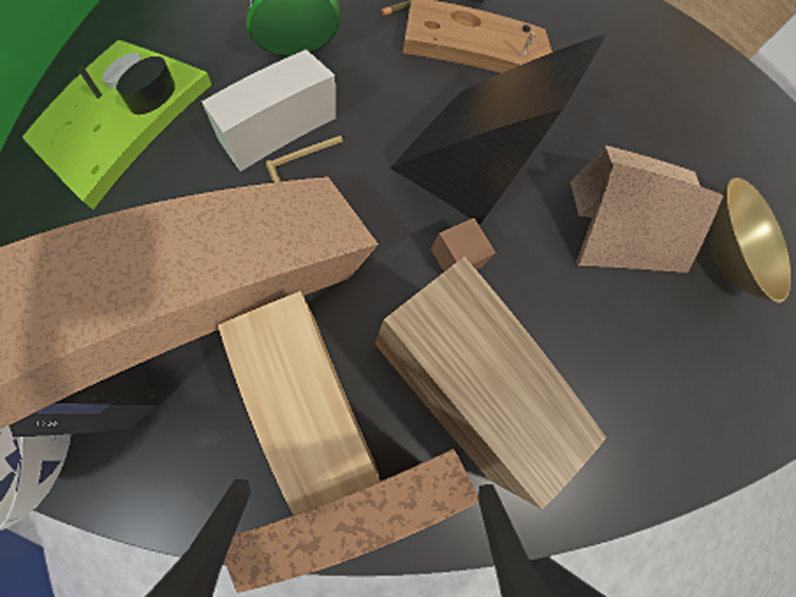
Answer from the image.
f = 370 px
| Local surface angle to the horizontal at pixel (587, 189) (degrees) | 90 |
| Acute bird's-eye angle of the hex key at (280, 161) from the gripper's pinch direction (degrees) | 26 |
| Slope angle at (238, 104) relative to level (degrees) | 0 |
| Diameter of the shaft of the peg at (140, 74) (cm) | 5 |
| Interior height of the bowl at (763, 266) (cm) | 5 |
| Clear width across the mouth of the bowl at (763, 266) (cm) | 14 |
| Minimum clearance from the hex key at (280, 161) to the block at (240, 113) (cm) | 1 |
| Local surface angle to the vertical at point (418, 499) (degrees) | 70 |
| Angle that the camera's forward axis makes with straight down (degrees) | 17 |
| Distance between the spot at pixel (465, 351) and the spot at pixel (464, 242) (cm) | 9 |
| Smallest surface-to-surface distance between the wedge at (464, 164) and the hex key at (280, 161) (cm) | 4 |
